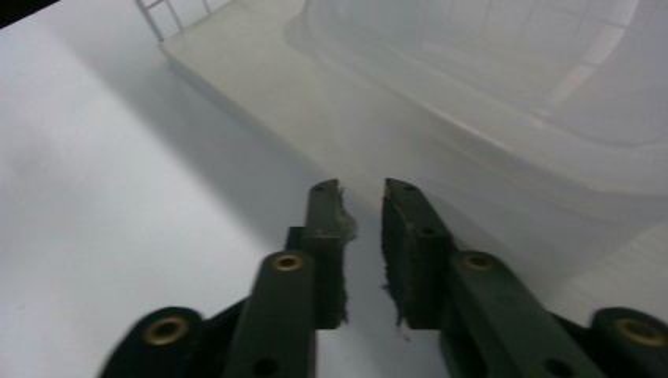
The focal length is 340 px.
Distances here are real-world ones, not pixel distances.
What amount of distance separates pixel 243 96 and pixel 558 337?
0.178m

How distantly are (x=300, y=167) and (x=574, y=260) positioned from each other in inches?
5.07

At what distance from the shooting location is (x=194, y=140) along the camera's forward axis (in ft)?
0.652

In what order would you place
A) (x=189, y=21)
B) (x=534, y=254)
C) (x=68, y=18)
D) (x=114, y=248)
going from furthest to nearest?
(x=68, y=18)
(x=189, y=21)
(x=114, y=248)
(x=534, y=254)

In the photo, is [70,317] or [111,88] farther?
[111,88]

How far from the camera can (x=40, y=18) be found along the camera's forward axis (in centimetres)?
30.0

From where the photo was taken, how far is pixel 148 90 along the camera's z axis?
22.8 cm

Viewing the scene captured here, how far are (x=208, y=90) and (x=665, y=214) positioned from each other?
0.232 m

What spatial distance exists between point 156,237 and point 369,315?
4.30 inches

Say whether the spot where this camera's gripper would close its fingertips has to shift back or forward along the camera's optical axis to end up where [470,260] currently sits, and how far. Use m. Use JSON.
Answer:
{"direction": "back", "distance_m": 0.042}

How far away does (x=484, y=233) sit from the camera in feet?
0.520

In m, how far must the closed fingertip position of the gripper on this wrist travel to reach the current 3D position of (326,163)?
0.049

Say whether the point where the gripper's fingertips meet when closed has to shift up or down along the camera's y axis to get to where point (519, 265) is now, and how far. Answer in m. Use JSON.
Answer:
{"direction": "down", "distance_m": 0.026}

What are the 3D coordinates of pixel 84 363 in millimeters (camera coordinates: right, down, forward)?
(-103, 72, 140)

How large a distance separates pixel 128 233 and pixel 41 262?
44mm

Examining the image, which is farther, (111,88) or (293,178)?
(111,88)

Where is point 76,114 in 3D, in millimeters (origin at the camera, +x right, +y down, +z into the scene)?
(-170, -49, 225)

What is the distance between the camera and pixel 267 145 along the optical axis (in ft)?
0.624

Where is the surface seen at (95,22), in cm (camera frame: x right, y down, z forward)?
(-19.9, -13.9, 28.4)

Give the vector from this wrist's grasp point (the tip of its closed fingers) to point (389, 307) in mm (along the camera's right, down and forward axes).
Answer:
(14, 41, 25)

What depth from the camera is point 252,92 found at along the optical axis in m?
0.191

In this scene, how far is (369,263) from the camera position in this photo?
0.479 feet

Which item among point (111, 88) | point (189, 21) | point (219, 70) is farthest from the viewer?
point (189, 21)

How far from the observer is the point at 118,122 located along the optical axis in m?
0.215

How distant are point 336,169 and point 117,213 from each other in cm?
11.9

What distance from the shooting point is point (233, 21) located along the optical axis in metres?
0.236

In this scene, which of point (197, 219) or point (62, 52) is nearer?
point (197, 219)
